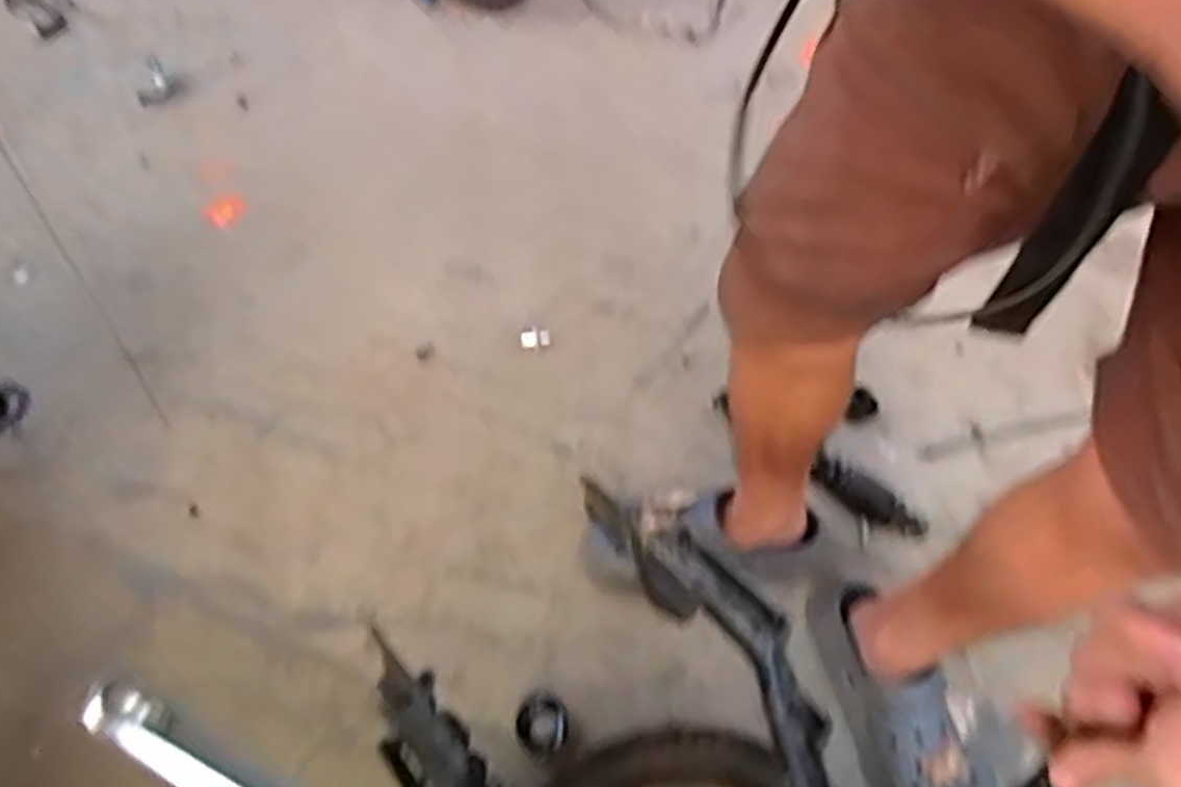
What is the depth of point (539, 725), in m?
0.832
